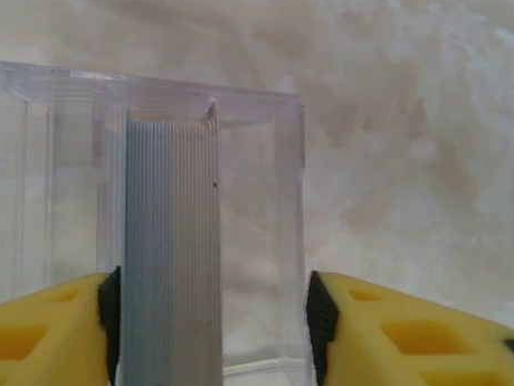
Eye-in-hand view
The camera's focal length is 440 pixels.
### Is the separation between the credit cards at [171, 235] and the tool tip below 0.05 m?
yes

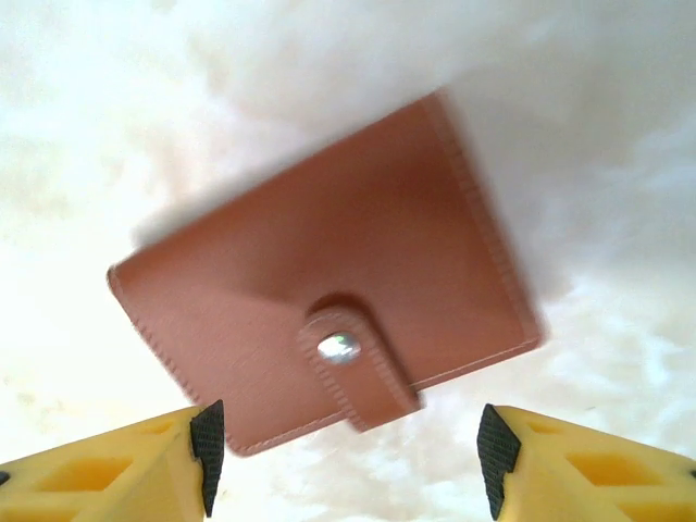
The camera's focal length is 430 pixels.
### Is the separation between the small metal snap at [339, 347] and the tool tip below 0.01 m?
no

